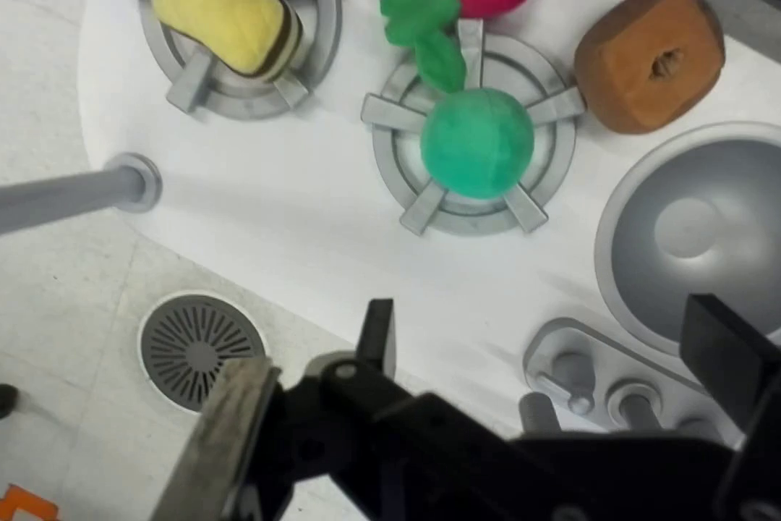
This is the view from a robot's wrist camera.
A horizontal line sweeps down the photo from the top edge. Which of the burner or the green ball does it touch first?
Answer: the green ball
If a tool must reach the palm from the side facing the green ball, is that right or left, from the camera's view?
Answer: left
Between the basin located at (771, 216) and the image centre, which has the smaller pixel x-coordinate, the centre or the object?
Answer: the centre
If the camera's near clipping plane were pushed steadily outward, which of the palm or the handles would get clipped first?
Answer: the palm
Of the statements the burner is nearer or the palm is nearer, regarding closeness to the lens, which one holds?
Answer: the palm is nearer
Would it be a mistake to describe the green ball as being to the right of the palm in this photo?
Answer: yes
